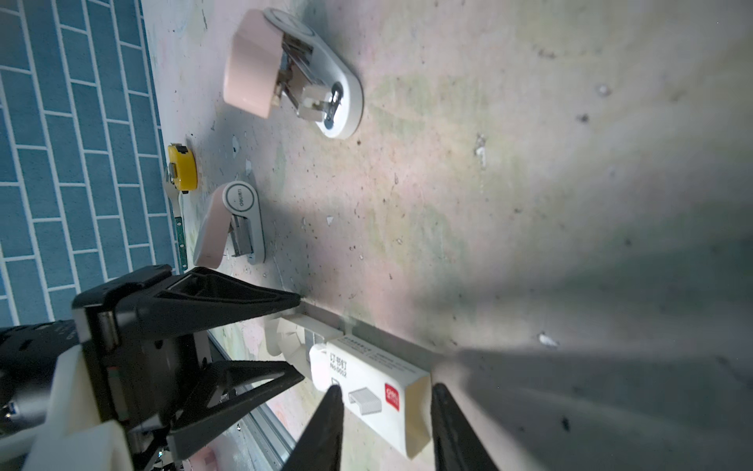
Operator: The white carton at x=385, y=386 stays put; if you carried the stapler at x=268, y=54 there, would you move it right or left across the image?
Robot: right
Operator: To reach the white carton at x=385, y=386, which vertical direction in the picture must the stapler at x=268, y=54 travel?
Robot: down
